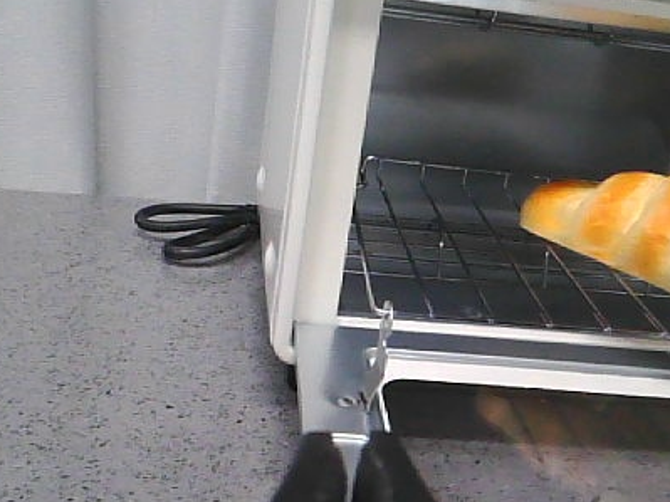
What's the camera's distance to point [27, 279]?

0.459 m.

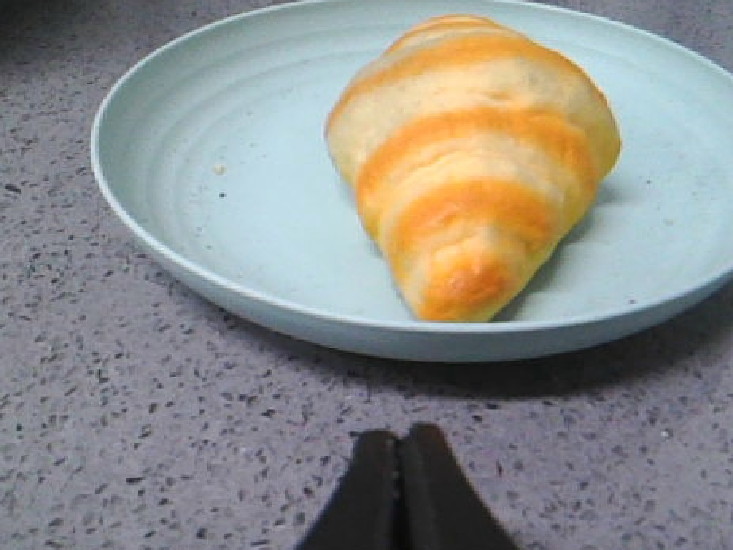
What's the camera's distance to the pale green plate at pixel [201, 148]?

0.267 m.

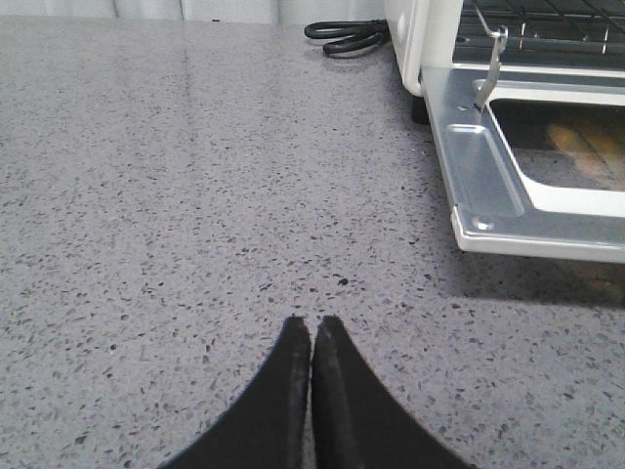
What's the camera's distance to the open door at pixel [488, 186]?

0.186 m.

